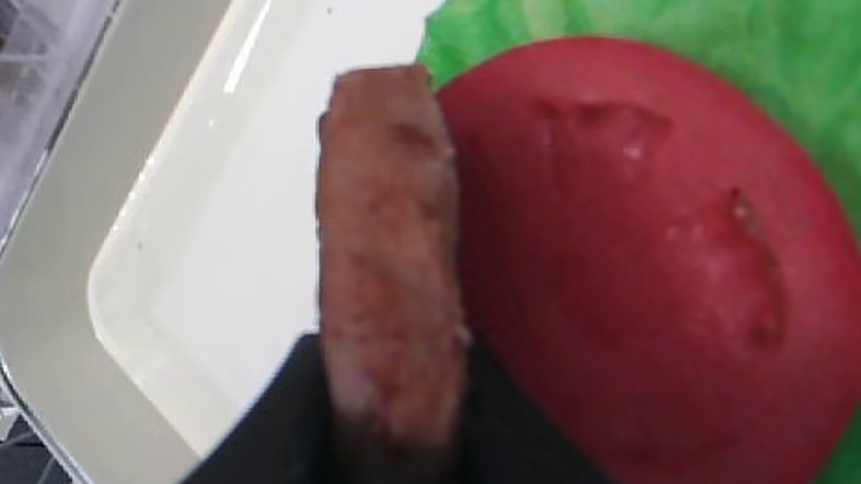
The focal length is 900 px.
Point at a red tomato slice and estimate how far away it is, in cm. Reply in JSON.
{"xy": [665, 275], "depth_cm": 14.0}
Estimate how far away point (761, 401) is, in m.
0.135
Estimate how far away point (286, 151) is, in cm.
21.8
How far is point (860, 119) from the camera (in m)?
0.134
